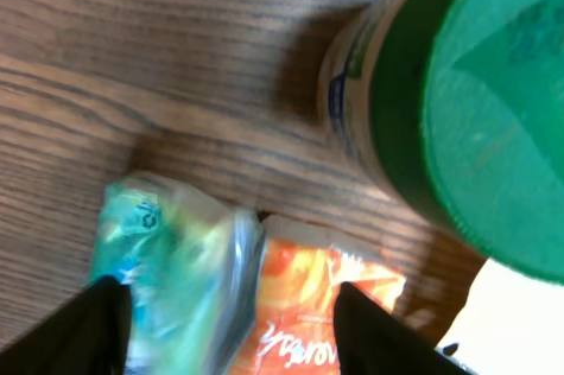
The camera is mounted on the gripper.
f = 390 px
### How far is the shiny orange packet at (289, 347) from me, looking through this camera? In mm, please. Tell me briefly.
I'd estimate 125 mm.

### Left or right: which way must the jaws travel to line up with the shiny orange packet at (289, 347)? Tell me briefly.
Pretty sure it's right.

